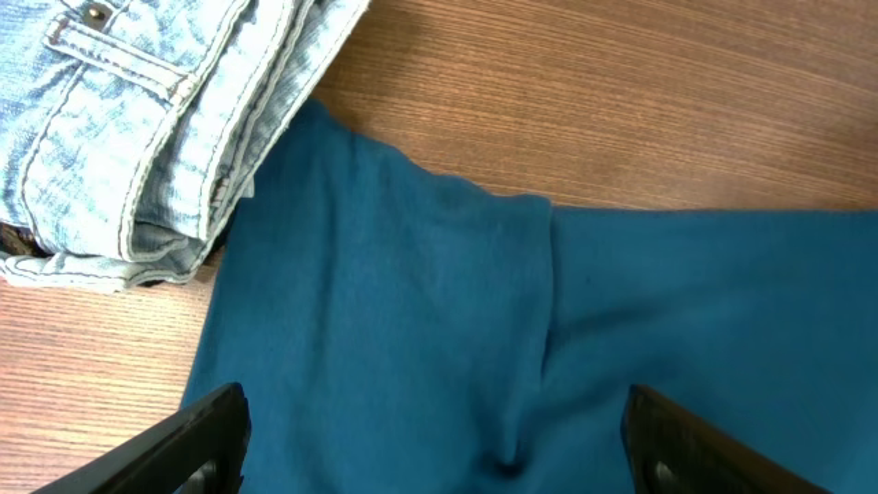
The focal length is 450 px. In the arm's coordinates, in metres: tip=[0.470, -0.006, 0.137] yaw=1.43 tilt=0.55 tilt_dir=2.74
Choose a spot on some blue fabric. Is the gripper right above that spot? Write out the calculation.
Blue fabric: at (443, 320)
Where the gripper would land: (393, 330)
Offset right in the image ≈ 0.028 m
Offset up in the image ≈ 0.006 m
Image right, in the arm's axes = (cos(yaw), sin(yaw)) = (cos(1.43), sin(1.43)) = (0.140, 0.990)
Image up, in the arm's axes = (-sin(yaw), cos(yaw)) = (-0.990, 0.140)
Move = offset right * image right + offset up * image up = 0.028 * (0.140, 0.990) + 0.006 * (-0.990, 0.140) = (-0.002, 0.029) m
New position = tip + move = (0.470, -0.006) + (-0.002, 0.029) = (0.468, 0.023) m
Distance to move = sqrt((-0.002)^2 + 0.029^2) = 0.029 m
Lined up (within 0.02 m)? 0.029 >= 0.02, so no
